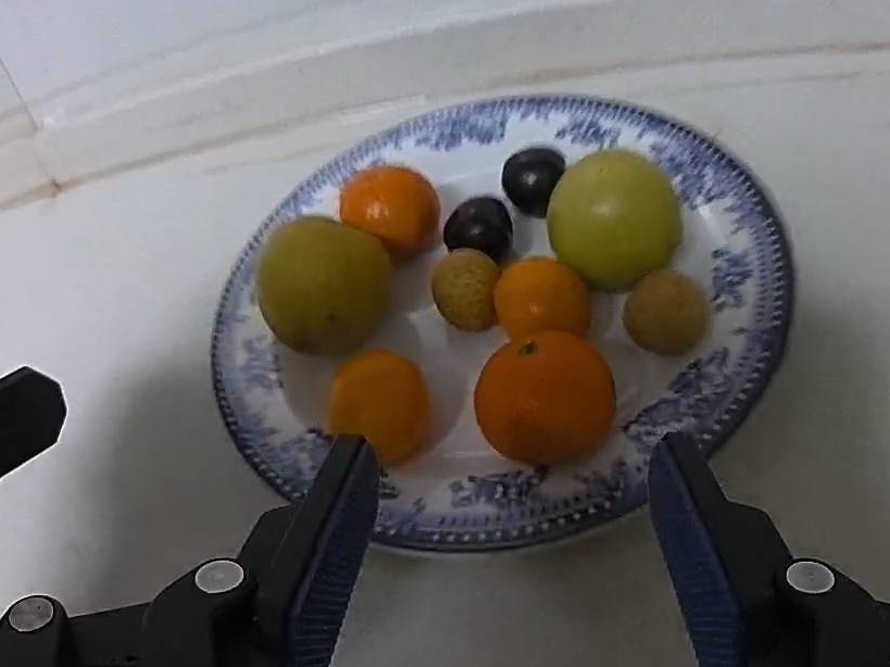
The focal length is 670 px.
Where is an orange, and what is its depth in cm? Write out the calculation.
Position in the image: (542, 395)
Opposite edges: (474, 402), (614, 392)
Apparent size = √((614 − 474)² + (402 − 392)²) = 140 px
Actual size ≈ 3.9 cm
Depth = focal length × actual size / apparent size = 670 × 3.9 / 140 = 18.7 cm
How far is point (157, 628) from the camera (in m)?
0.062
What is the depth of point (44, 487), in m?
0.213
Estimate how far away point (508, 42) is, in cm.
33.5
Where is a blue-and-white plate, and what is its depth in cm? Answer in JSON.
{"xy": [458, 494], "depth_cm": 18.3}
